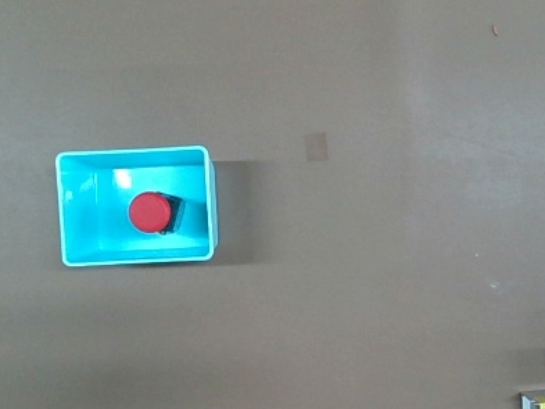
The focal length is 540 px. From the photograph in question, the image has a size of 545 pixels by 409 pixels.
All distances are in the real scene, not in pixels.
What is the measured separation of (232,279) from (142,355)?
0.422 feet

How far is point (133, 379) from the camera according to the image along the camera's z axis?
587 mm

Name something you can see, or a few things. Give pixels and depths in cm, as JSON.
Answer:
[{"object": "cyan box", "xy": [135, 154], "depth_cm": 53.1}]

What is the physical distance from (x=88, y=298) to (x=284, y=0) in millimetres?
383

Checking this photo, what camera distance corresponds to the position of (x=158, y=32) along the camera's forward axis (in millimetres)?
593

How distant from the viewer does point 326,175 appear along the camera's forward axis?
1.900 feet

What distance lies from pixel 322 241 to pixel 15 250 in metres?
0.33

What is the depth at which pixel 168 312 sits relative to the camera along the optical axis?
58.6cm

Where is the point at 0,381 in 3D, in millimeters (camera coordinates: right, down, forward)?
(-294, 193, 595)

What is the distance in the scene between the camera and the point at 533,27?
0.57m

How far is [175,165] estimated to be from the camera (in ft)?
1.92

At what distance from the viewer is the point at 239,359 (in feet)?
1.90

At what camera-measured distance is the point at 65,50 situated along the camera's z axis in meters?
0.60

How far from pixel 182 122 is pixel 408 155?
0.24 meters

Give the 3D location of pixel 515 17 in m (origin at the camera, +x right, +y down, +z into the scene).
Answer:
(0.262, -0.202, 0.570)
